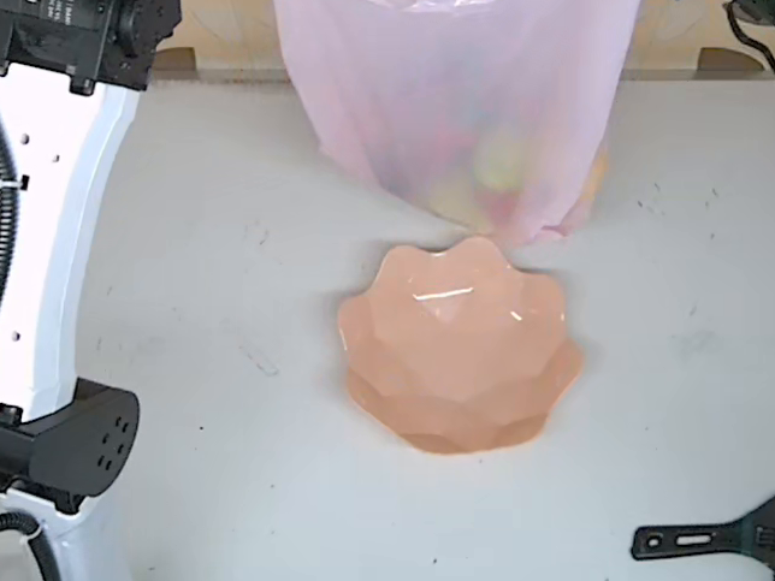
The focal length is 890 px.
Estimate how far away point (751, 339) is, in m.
0.970
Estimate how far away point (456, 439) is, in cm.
85.9
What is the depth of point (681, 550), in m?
0.833
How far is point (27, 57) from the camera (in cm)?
44.8
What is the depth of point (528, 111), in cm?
75.4
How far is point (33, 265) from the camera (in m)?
0.446
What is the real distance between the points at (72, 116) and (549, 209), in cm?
46.5
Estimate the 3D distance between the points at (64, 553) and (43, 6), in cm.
35.1
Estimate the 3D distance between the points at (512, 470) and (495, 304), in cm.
18.3
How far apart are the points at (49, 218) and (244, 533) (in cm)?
63.6
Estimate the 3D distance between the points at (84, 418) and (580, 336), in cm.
61.6
